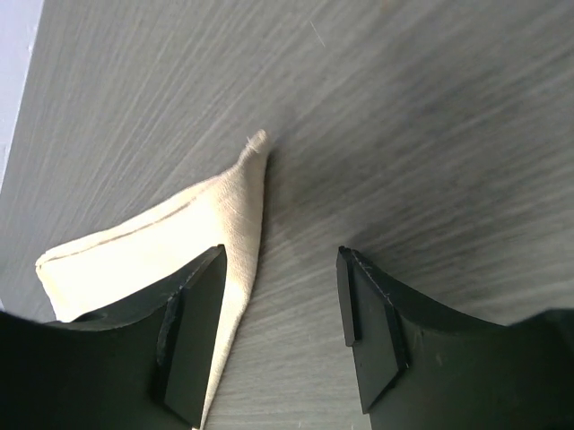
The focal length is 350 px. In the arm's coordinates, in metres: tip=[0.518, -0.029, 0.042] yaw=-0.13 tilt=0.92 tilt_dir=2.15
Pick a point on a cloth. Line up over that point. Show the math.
Cloth: at (92, 270)
Going straight down, the gripper lands at: (313, 245)
Offset right in the picture ≈ -0.264 m
Offset up in the picture ≈ -0.084 m
Picture right, in the arm's axes = (cos(yaw), sin(yaw)) = (cos(-0.13), sin(-0.13)) = (0.992, -0.130)
Picture up, in the arm's axes = (-sin(yaw), cos(yaw)) = (0.130, 0.992)
Move = offset right * picture right + offset up * picture up = -0.264 * (0.992, -0.130) + (-0.084) * (0.130, 0.992) = (-0.273, -0.049) m
New position = tip + move = (0.518, -0.029) + (-0.273, -0.049) = (0.245, -0.078) m
Distance to move = sqrt((-0.273)^2 + (-0.049)^2) = 0.277 m
Lined up before moving (within 0.02 m)? 0.277 >= 0.02, so no
